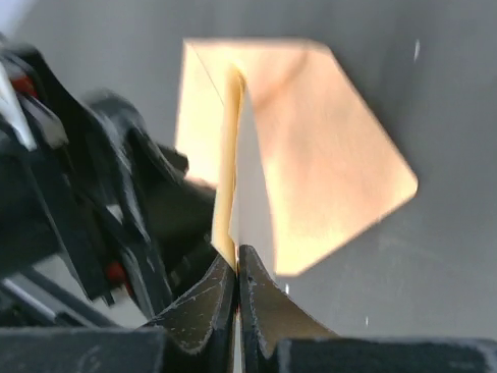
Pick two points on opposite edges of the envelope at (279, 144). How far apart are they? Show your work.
Real size ~ 19.3 cm
Edges: (209, 40), (345, 241)
Size in pixels = sqrt((345 - 209)**2 + (241 - 40)**2) = 243 px
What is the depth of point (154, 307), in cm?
15.8
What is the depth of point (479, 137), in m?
0.24
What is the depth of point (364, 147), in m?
0.27
